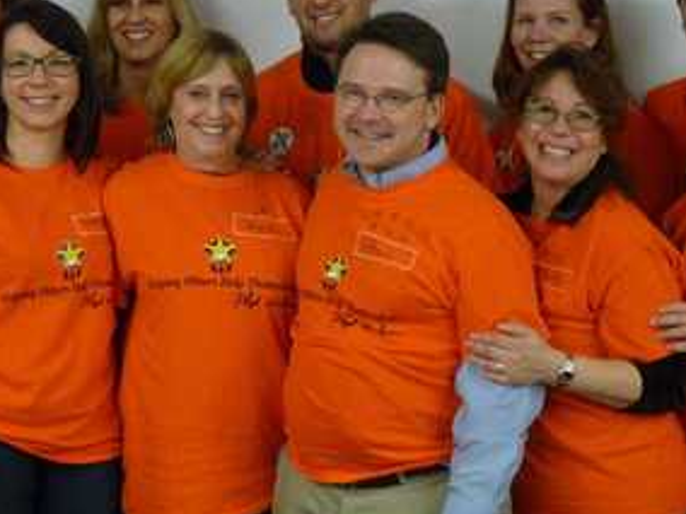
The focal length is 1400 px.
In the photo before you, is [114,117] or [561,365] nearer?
[561,365]

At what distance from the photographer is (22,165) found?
2.45 m

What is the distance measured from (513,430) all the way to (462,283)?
235 millimetres

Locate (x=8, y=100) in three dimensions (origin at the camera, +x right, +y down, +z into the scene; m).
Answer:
(-0.59, -0.28, 2.43)

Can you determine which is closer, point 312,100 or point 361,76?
point 361,76

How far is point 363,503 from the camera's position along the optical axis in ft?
7.18

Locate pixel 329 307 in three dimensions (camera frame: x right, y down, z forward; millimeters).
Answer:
(-22, 81, 2236)

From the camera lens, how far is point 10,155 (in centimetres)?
245

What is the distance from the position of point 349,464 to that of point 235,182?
1.82 ft

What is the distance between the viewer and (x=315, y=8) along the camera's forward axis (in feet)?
9.67

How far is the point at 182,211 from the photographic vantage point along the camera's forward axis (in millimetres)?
2407

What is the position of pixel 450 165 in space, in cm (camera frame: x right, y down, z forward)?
(17, -15, 226)

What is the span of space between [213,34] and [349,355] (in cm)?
64

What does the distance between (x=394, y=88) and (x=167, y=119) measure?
0.49 m

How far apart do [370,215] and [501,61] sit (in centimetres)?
93

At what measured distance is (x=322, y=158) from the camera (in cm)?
292

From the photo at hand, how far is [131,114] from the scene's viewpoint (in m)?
2.99

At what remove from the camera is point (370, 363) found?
85.9 inches

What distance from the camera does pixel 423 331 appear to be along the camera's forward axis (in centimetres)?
218

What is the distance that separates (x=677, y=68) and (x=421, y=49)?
1.21m
